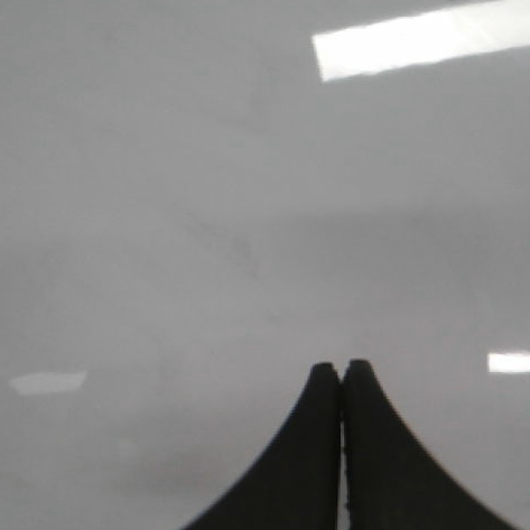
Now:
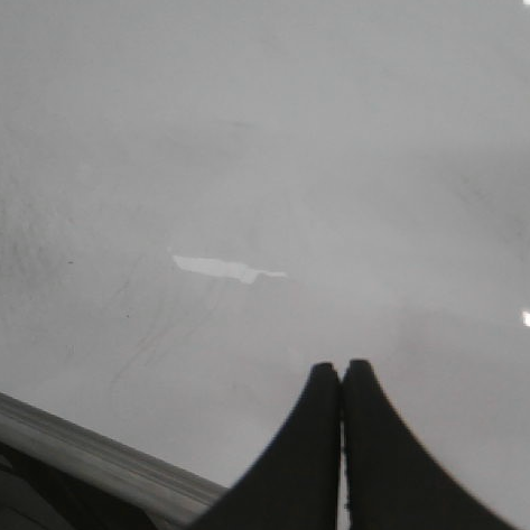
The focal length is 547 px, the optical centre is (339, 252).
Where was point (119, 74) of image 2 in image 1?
out of view
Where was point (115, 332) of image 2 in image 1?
out of view
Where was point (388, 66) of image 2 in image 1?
[102, 124]
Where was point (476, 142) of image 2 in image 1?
[193, 179]
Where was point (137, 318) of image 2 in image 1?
out of view
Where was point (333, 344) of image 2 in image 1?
[93, 402]
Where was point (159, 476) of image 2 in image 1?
out of view
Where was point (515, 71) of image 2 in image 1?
[213, 113]
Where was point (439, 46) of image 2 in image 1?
[145, 100]
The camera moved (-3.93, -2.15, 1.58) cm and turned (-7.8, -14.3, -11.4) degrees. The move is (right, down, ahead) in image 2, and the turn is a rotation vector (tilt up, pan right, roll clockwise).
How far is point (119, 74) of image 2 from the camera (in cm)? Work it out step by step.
Match in image 1: out of view, so can't triangulate
Estimated depth ≈ 24.5 cm
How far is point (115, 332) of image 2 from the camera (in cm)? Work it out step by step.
Match in image 1: out of view, so can't triangulate
Estimated depth ≈ 24.2 cm
